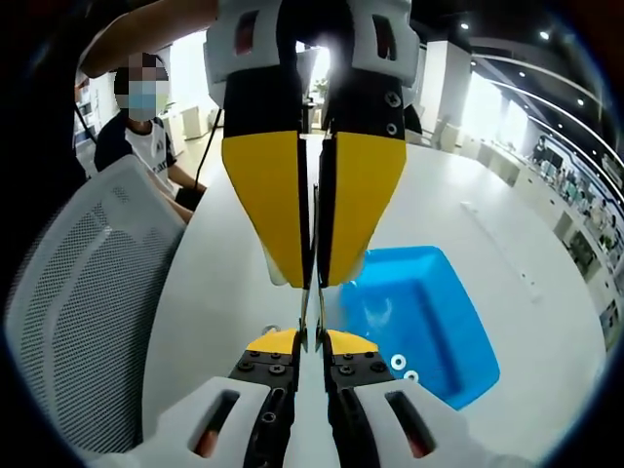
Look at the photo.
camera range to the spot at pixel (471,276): 9.4 inches.
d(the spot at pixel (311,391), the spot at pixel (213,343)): 4.0 inches.
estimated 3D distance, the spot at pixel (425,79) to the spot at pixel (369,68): 171.4 inches.
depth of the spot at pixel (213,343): 6.4 inches.
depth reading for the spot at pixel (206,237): 10.6 inches.
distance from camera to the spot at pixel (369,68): 1.8 inches.
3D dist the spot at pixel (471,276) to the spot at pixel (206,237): 15.6 inches.
